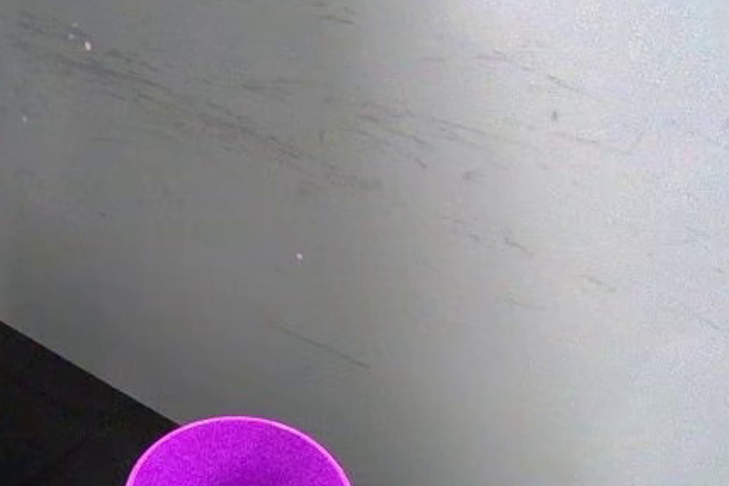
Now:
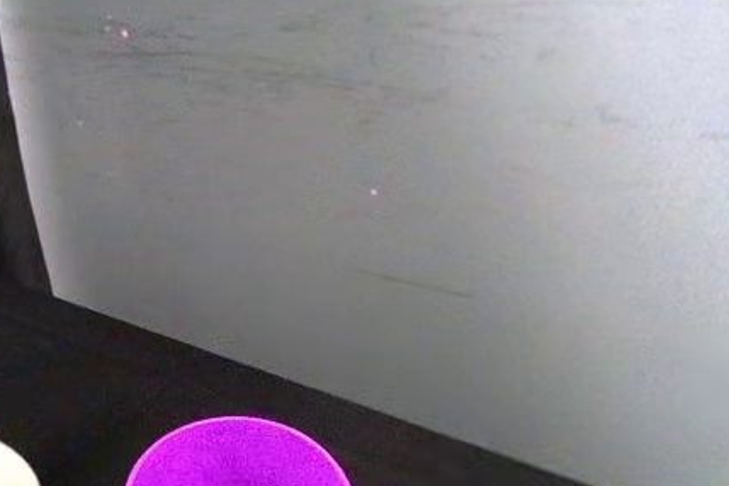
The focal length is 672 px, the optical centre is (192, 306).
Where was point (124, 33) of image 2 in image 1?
[88, 45]
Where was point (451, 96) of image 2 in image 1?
[384, 189]
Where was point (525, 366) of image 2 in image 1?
[401, 436]
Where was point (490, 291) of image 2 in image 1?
[384, 366]
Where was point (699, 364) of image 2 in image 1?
[541, 461]
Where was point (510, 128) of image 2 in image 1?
[429, 230]
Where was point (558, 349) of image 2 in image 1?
[431, 427]
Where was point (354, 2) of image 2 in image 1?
[315, 82]
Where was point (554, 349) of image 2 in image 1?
[428, 426]
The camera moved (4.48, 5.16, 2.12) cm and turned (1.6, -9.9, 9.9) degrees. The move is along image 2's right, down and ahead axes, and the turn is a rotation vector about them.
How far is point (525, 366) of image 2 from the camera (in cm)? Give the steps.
In image 1: (401, 436)
Lens distortion: small
Corrected for the turn = (401, 436) rotated by (-1.6, 9.9, -9.9) degrees = (561, 415)
Shift in y = 415 − 366 = 49 px
Pixels from centre = 415 − 306 = 109 px
Depth = (focal length × move down − pixels from centre × move ahead) ÷ shift = (672 × 5.16 − 109 × 2.12) ÷ 49 = (3467.52 − 231.08) ÷ 49 = 3236.44 ÷ 49 = 66.0 cm
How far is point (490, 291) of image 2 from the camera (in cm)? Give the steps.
In image 1: (384, 366)
Lens distortion: small
Corrected for the turn = (384, 366) rotated by (-1.6, 9.9, -9.9) degrees = (528, 343)
Shift in y = 343 − 291 = 52 px
Pixels from centre = 343 − 306 = 37 px
Depth = (focal length × move down − pixels from centre × move ahead) ÷ shift = (672 × 5.16 − 37 × 2.12) ÷ 52 = (3467.52 − 78.44) ÷ 52 = 3389.08 ÷ 52 = 65.2 cm
